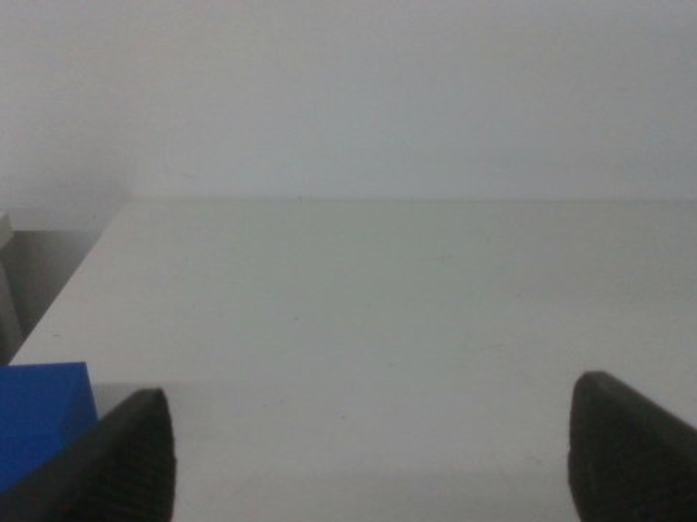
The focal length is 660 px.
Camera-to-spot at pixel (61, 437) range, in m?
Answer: about 0.298m
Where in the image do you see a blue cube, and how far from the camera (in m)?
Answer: (16, 432), 0.293m
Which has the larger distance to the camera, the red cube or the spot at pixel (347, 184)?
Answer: not visible
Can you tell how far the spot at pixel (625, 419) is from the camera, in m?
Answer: about 0.096m
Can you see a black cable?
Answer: no
